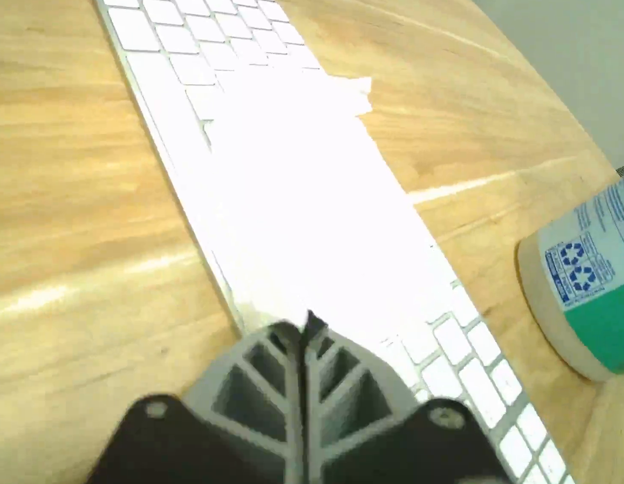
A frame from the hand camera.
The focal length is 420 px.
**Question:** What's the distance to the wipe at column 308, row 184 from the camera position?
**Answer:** approx. 17.1cm

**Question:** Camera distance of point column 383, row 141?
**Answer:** approx. 24.3cm

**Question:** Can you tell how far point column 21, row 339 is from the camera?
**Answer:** approx. 9.2cm

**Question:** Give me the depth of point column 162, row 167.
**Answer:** approx. 14.0cm

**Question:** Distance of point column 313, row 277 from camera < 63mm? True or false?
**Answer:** false

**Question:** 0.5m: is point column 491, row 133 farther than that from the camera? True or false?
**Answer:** false

